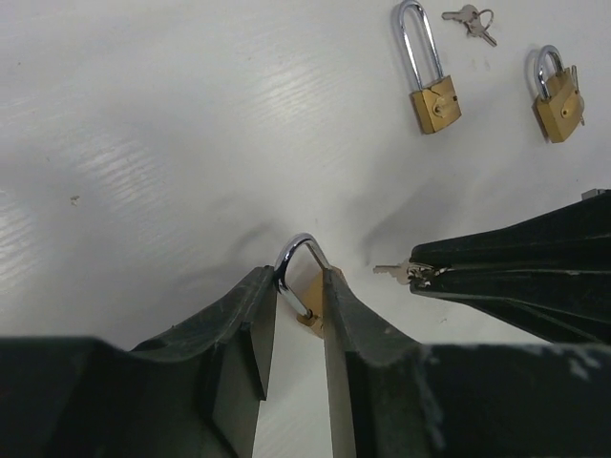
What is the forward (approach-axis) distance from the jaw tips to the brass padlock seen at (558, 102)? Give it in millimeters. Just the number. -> 181
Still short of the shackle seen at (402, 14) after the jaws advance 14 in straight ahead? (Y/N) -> N
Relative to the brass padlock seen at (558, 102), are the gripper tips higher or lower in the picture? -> lower
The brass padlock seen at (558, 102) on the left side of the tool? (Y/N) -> N
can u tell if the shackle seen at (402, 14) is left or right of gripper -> right
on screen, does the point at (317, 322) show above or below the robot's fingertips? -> below
